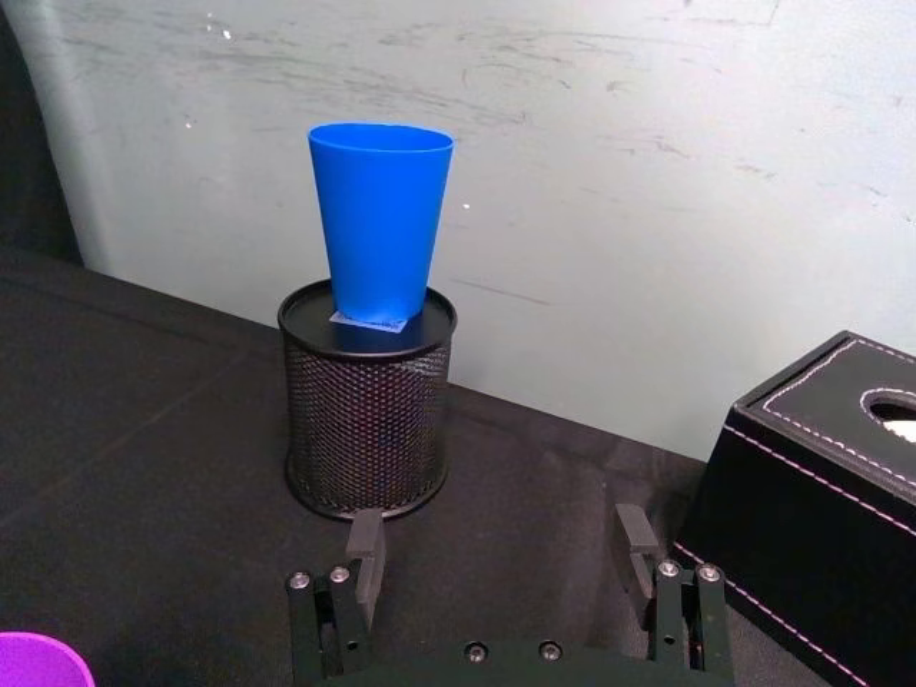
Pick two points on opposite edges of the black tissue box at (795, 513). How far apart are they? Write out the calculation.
Physical size ≈ 12.5 cm
Opposite edges: (795, 364), (795, 654)
Apparent size = 654 − 364 = 290 px
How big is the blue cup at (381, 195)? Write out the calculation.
Physical size ≈ 9.3 cm
Opposite edges: (381, 125), (381, 321)
Apparent size = 321 − 125 = 196 px
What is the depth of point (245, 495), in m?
0.289
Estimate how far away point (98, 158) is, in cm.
83.6
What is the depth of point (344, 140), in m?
0.260
